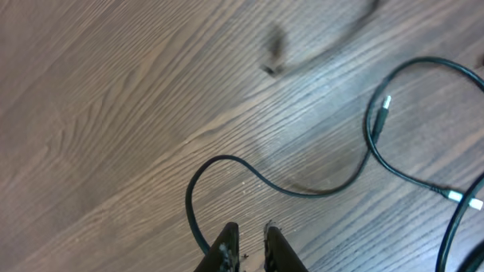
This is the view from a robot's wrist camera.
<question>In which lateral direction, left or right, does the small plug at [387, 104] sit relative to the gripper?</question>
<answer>right</answer>
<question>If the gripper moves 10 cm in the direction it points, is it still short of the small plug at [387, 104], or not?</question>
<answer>yes</answer>
